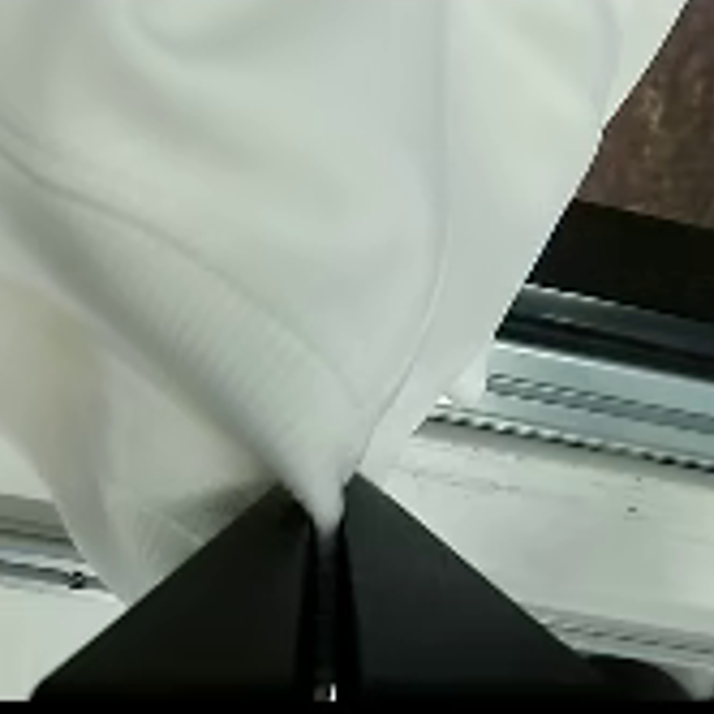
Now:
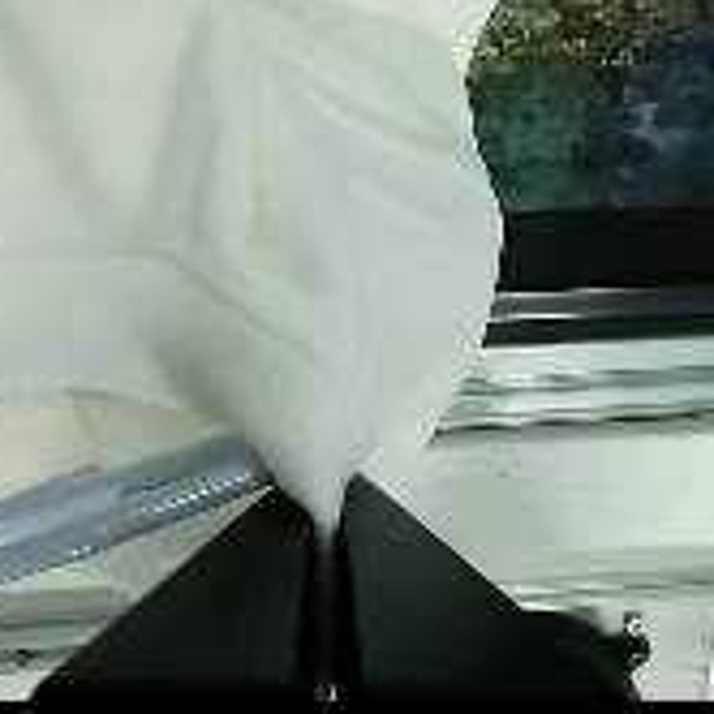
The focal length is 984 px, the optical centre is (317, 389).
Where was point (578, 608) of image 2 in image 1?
[669, 665]
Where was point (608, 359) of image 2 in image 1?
out of view
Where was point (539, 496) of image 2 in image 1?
[663, 541]
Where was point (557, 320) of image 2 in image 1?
out of view
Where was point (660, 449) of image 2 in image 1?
out of view
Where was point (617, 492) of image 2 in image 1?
out of view
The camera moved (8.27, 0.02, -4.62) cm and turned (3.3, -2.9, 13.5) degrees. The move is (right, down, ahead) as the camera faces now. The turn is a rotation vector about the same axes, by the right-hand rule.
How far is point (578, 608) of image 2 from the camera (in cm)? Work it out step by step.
In image 1: (669, 665)
Lens distortion: small
Without the rotation = (669, 665) rotated by (-3.3, 2.9, -13.5) degrees = (796, 633)
Parallax in x = 796 − 578 = 218 px
Pixels from centre = 796 − 317 = 479 px
Depth = (focal length × move right − pixels from centre × move ahead) ÷ parallax = (984 × 8.27 − 479 × (-4.62)) ÷ 218 = (8137.68 − (-2212.98)) ÷ 218 = 10350.66 ÷ 218 = 47.5 cm
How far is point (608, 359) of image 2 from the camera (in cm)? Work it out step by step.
In image 1: out of view, so can't triangulate
Estimated depth ≈ 44.9 cm
